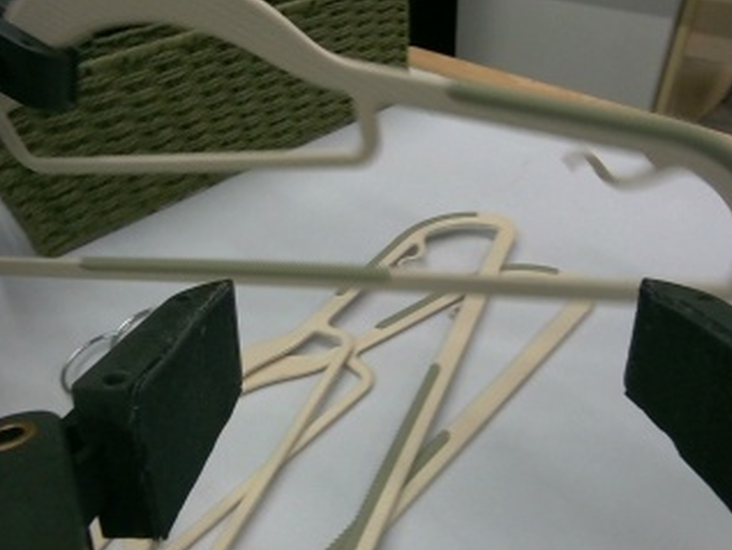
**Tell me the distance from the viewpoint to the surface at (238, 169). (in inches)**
about 17.4 inches

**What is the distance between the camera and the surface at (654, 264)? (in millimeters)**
about 308 millimeters

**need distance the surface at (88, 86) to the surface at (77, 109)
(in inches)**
about 0.7 inches

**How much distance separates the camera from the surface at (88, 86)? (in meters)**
about 0.347 meters

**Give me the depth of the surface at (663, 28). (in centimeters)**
about 122.8 centimeters

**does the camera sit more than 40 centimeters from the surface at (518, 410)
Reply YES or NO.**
NO

